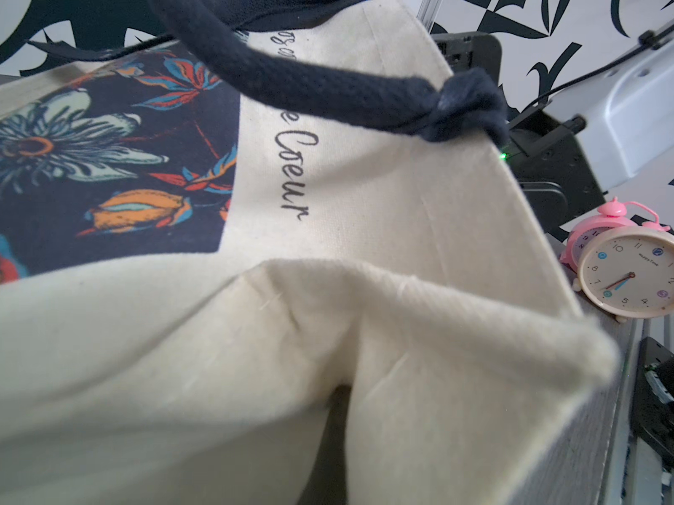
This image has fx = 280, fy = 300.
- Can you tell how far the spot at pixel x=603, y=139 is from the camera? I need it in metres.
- approx. 0.156 metres
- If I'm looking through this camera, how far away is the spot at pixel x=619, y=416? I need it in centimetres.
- approx. 29.0 centimetres
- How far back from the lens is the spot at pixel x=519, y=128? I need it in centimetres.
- approx. 19.7 centimetres
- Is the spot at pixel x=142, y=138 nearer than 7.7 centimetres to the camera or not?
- nope
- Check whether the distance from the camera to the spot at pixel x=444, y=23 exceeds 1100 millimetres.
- nope
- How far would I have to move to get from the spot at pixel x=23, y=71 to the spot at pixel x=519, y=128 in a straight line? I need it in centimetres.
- approx. 61.0 centimetres
